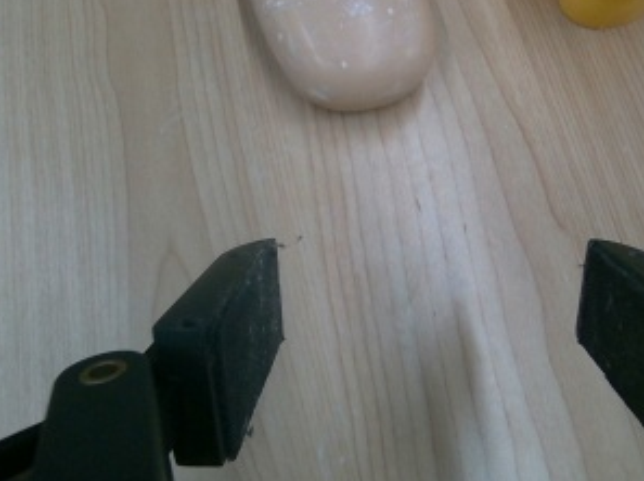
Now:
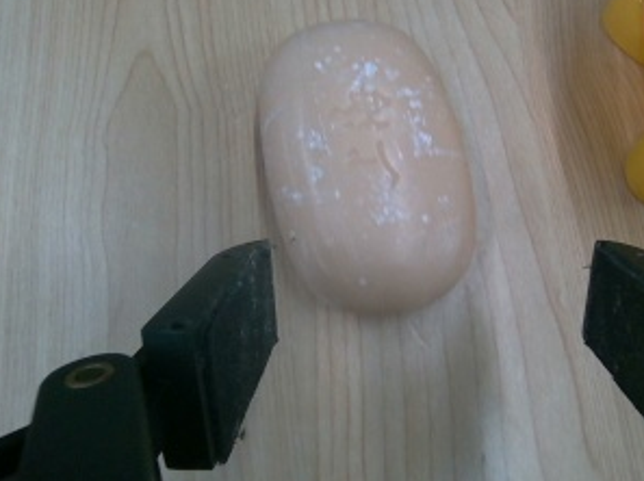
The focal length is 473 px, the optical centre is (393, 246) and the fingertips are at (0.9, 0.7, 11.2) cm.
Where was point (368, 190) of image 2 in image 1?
out of view
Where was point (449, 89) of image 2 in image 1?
out of view
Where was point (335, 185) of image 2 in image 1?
out of view
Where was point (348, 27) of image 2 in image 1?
out of view
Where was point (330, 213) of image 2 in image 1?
[311, 12]
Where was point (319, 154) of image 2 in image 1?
out of view
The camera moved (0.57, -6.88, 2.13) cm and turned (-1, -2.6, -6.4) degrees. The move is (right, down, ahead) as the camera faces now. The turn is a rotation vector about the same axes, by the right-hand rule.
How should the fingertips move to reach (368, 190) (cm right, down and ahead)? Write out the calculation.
Same point in image 1: out of view, so can't triangulate
Estimated depth ≈ 12.4 cm
Right of the camera = (x - centre x) · depth / focal length = (368 - 393) · 12.4 / 473 = -0.7 cm
Down from the camera = (y - centre y) · depth / focal length = (190 - 246) · 12.4 / 473 = -1.5 cm
From the fingertips = (right, down, depth) - fingertips = (-0.7, -1.5, 12.4) - (0.9, 0.7, 11.2) = (-1.6, -2.2, 1.2) cm
Between the fingers? no
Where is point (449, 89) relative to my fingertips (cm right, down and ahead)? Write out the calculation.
Same point in image 1: out of view, so can't triangulate
Estimated depth ≈ 16.5 cm
Right of the camera = (x - centre x) · depth / focal length = (449 - 393) · 16.5 / 473 = 2.0 cm
Down from the camera = (y - centre y) · depth / focal length = (89 - 246) · 16.5 / 473 = -5.5 cm
From the fingertips = (right, down, depth) - fingertips = (2.0, -5.5, 16.5) - (0.9, 0.7, 11.2) = (1.1, -6.2, 5.3) cm
Between the fingers? no
